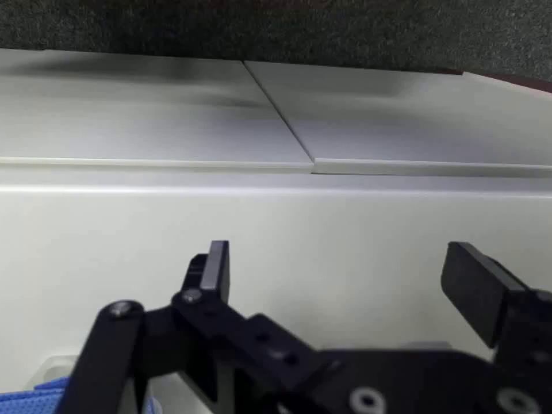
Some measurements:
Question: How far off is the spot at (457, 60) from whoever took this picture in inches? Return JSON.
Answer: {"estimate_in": 32.4}

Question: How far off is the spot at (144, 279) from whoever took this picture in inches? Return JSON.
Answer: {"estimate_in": 12.7}

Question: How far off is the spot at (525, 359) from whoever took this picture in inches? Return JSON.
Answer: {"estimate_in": 3.5}

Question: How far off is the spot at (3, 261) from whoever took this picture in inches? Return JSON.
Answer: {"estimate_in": 11.7}

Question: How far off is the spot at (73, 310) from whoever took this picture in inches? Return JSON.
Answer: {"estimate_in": 12.8}

